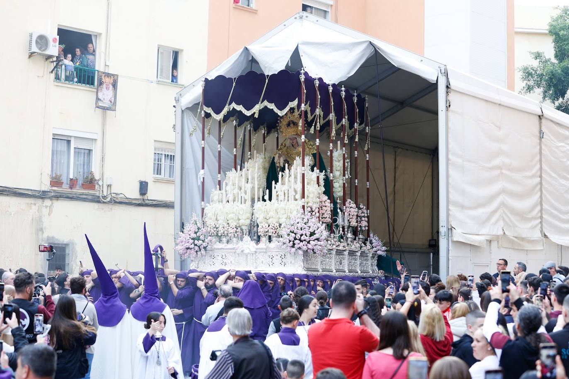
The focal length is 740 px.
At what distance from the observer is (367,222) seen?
14241mm

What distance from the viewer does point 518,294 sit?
16.5 feet

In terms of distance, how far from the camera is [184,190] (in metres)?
14.1

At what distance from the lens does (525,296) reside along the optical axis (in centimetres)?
556

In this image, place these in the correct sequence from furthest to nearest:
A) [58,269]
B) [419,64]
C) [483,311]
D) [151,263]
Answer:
[58,269] > [419,64] > [151,263] > [483,311]

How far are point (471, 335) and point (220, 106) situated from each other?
29.5 ft

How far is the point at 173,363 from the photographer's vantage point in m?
7.02

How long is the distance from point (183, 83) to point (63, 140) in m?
3.34

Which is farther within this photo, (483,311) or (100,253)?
(100,253)

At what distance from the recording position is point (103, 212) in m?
16.2

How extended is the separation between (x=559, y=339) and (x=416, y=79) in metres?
10.5

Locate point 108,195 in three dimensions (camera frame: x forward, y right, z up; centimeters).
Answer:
(1633, -391, -14)

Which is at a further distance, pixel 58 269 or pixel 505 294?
pixel 58 269

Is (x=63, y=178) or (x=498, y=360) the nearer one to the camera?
(x=498, y=360)

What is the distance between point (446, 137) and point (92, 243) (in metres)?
8.40

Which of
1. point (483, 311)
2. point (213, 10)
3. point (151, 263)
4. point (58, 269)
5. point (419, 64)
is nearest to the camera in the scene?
point (483, 311)

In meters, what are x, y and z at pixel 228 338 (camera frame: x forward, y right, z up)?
(6.29, -0.48, -1.27)

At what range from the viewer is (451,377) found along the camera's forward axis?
3.39 m

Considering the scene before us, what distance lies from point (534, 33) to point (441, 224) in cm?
1673

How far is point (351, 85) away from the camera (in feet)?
46.9

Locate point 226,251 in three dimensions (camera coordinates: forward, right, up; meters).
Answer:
(12.59, -1.00, -1.06)

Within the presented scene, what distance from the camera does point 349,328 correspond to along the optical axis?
4640 millimetres

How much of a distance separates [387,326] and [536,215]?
9.81 meters
